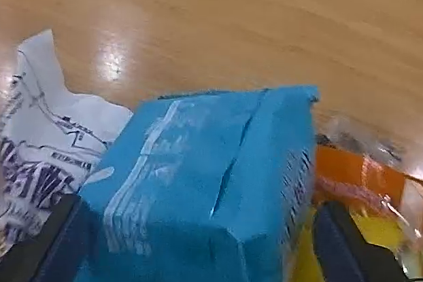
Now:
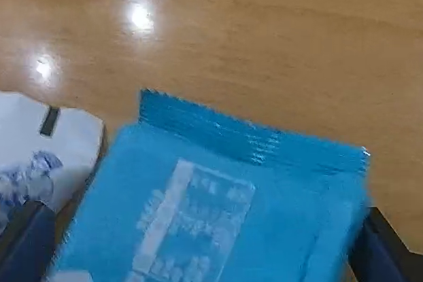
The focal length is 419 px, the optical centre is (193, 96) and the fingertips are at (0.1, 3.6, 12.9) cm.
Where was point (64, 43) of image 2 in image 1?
[55, 12]
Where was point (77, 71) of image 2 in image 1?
[60, 29]
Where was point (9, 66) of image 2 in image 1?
[14, 18]
